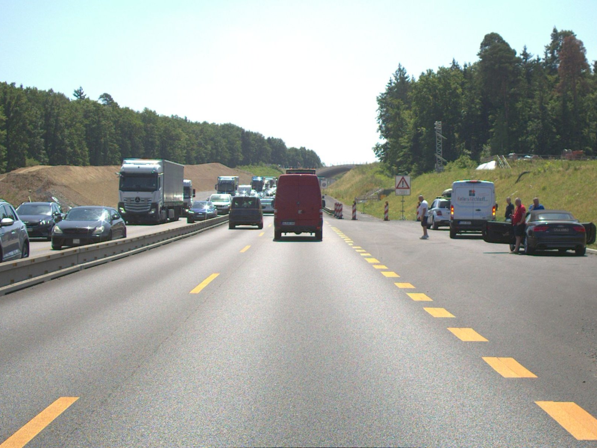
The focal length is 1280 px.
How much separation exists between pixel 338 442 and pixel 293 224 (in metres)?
41.8

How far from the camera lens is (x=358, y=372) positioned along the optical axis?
1173 centimetres

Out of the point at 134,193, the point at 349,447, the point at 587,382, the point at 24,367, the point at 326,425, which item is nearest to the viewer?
the point at 349,447

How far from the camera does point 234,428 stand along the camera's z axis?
8756 mm

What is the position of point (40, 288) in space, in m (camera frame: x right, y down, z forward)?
(-4.49, 1.11, 22.27)

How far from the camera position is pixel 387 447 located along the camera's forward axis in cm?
815

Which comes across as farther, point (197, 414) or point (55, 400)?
point (55, 400)

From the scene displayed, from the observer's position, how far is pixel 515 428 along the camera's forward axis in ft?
29.1

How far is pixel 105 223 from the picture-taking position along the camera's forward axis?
1618 inches

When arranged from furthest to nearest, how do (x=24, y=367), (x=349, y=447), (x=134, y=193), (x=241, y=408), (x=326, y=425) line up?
1. (x=134, y=193)
2. (x=24, y=367)
3. (x=241, y=408)
4. (x=326, y=425)
5. (x=349, y=447)

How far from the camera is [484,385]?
10842 mm

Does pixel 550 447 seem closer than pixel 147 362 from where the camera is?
Yes

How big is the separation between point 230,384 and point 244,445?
2.62m

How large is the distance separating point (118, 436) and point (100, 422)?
51cm

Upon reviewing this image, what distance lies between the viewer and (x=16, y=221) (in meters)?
25.5

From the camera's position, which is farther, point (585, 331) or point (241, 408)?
point (585, 331)

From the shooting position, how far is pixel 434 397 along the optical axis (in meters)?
10.1

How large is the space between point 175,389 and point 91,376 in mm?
999

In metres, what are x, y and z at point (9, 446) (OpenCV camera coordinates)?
(-1.79, 1.37, 7.95)

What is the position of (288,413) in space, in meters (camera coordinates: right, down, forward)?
(-0.07, 1.37, 9.31)

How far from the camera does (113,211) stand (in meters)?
40.8

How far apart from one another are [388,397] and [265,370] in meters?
1.72

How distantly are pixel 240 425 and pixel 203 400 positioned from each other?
1201 mm
